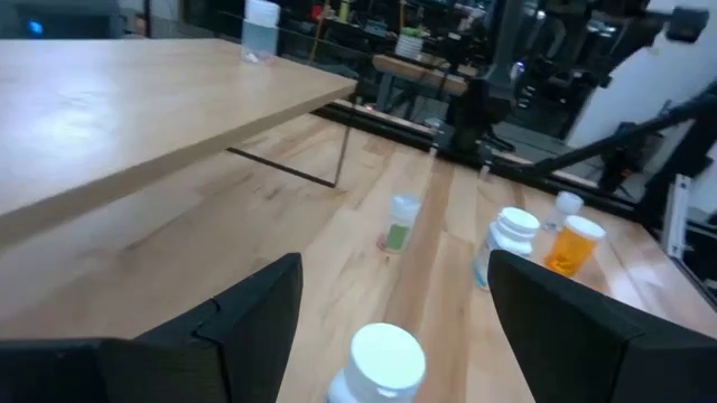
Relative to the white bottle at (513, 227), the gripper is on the left.
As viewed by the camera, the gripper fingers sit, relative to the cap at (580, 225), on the left.
